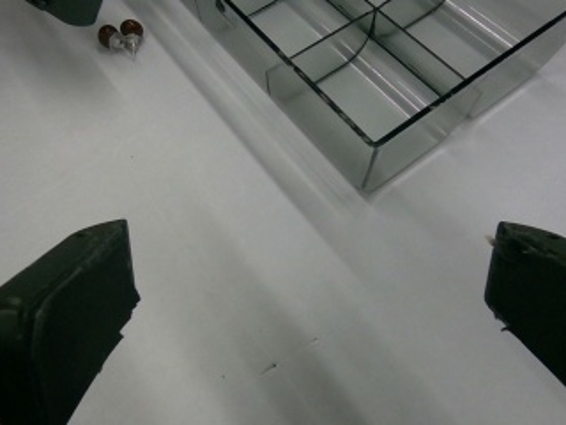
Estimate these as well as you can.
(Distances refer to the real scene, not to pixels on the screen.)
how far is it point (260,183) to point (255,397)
0.085 m

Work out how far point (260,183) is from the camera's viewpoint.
0.169 m

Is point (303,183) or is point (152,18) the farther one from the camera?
point (152,18)

